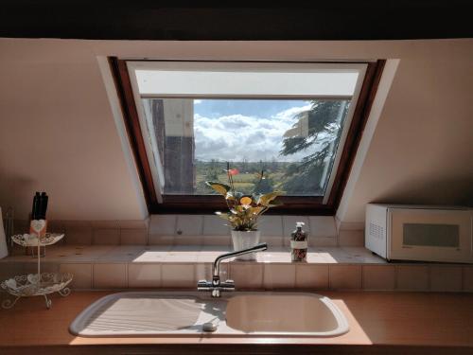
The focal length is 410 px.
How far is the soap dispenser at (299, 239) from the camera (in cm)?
201.4
